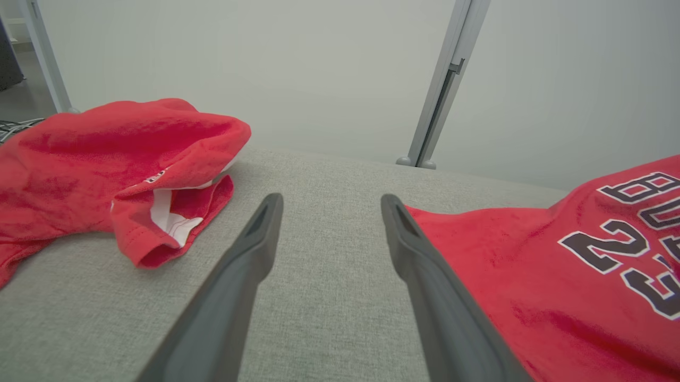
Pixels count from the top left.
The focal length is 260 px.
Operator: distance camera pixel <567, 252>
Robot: I'd say 0.241m.
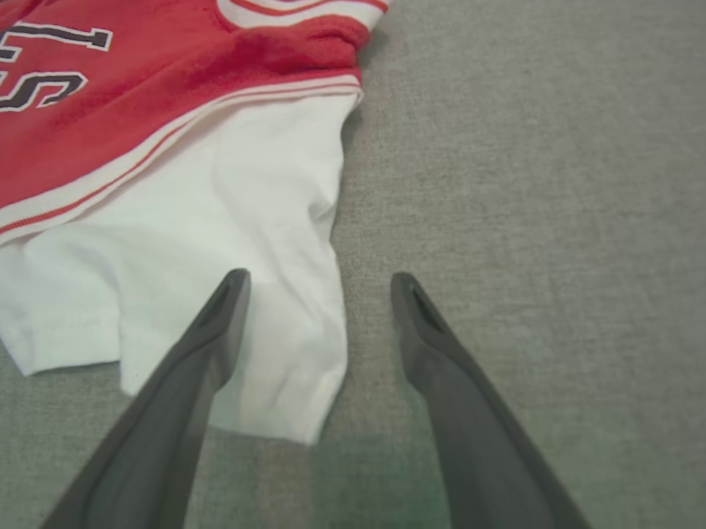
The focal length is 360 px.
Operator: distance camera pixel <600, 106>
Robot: I'd say 0.138m.
